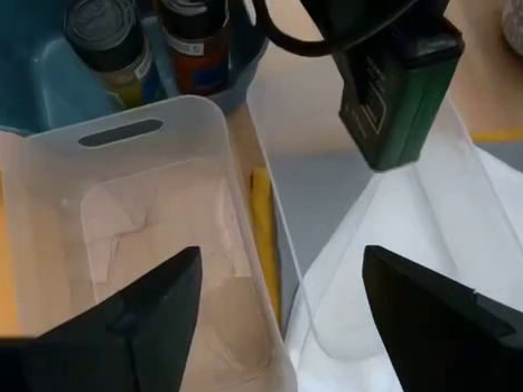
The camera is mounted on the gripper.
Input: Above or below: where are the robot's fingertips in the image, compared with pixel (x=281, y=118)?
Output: below
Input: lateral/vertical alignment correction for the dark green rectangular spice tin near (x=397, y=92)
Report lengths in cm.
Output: 6.5 to the right; 4.3 up
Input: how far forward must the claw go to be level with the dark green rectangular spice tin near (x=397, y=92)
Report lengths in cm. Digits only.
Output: 9.6
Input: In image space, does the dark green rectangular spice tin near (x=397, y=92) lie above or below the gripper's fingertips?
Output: above
